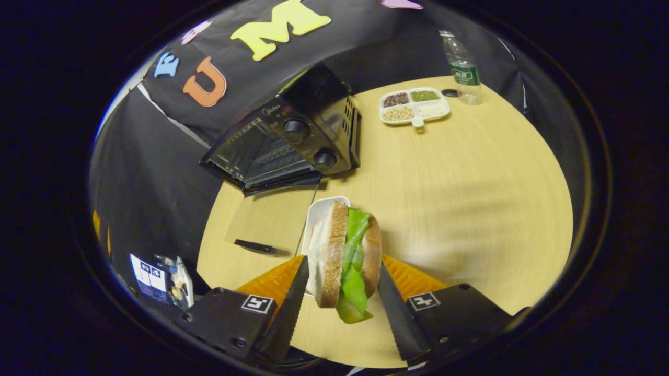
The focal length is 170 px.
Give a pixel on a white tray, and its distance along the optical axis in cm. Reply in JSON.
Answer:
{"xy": [320, 208], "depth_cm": 23.1}

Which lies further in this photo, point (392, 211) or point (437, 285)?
point (392, 211)

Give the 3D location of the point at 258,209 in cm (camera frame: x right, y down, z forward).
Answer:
(-19.3, 5.2, 38.6)

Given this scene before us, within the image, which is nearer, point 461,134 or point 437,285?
point 437,285

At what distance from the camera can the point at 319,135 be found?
21.3cm

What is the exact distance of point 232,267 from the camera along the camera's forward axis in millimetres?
349

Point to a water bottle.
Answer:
[460,65]

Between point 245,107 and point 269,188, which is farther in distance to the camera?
point 245,107

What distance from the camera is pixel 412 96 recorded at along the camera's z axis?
0.289m

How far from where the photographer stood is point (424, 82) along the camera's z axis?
1.028 feet

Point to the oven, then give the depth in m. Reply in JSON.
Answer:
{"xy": [298, 138], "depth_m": 0.205}

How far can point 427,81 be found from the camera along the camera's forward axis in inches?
12.17

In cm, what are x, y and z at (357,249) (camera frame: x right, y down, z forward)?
(1.5, 4.7, 11.2)

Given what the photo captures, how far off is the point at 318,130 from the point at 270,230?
0.245m

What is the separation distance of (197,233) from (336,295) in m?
1.329

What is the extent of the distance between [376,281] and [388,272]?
0.46 inches

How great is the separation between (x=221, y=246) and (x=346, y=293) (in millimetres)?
537

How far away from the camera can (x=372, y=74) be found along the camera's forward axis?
40.6 cm

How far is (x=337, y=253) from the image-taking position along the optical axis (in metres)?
0.107

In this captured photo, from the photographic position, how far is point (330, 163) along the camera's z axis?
0.809 feet
